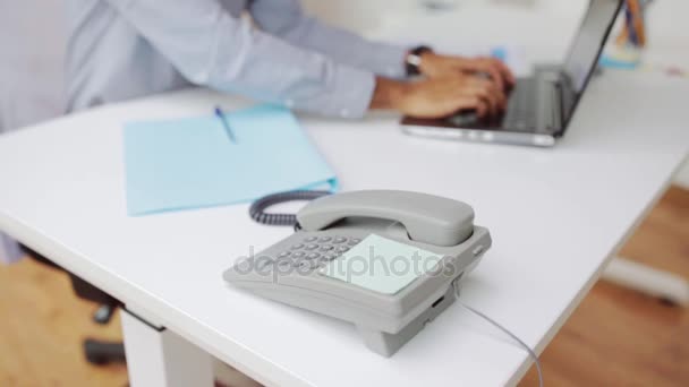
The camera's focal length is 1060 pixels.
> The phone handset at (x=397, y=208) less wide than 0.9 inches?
No
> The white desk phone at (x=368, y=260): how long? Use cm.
Around 25.1 centimetres
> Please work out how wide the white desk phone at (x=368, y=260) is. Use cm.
Around 15.0 centimetres
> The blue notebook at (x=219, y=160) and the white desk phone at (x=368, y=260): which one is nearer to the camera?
The white desk phone
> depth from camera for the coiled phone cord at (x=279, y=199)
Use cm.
Around 121.4 centimetres
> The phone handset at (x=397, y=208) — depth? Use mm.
Around 1026 millimetres
